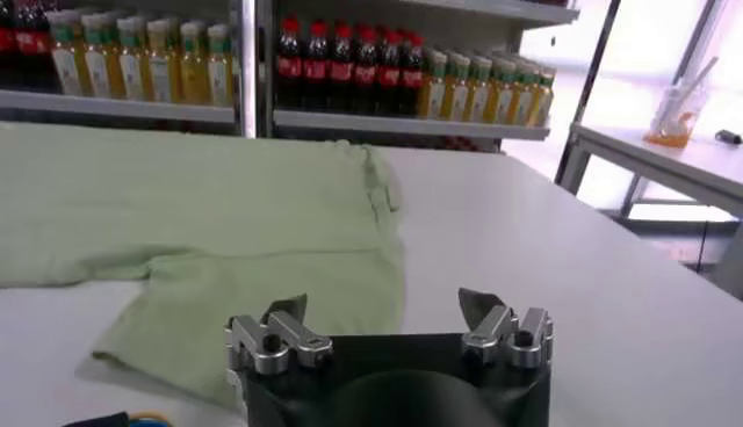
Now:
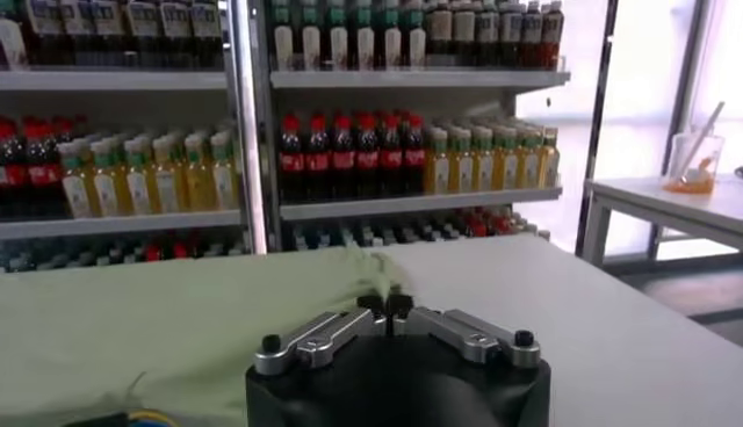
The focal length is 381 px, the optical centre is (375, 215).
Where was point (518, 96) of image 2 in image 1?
[524, 32]
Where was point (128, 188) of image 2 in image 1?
[120, 70]
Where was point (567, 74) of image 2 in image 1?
[576, 12]
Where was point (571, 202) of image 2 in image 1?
[556, 145]
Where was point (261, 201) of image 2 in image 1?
[255, 105]
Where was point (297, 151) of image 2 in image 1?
[295, 55]
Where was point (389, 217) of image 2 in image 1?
[379, 137]
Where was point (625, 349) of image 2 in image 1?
[562, 241]
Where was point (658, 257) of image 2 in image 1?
[629, 216]
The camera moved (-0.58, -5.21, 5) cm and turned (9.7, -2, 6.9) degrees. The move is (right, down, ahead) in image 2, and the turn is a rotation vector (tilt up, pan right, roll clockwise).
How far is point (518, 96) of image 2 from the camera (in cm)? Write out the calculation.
In image 1: (524, 32)
Lens distortion: small
Without the rotation = (524, 32) rotated by (-9.7, 2, -6.9) degrees = (511, 88)
Shift in y = 88 - 96 = -8 px, too small to triangulate
Estimated depth ≈ 149.9 cm
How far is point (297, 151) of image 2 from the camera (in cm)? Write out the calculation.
In image 1: (295, 55)
Lens distortion: small
Without the rotation = (295, 55) rotated by (-9.7, 2, -6.9) degrees = (299, 136)
Shift in y = 136 - 151 = -15 px
Pixels from centre = 136 - 215 = -79 px
Depth = (focal length × move down - pixels from centre × move ahead) / shift = (381 × (-5.21) - (-79) × 5) / (-15) = (-1985.01 - (-395)) / (-15) = -1590.01 / (-15) = 106.0 cm
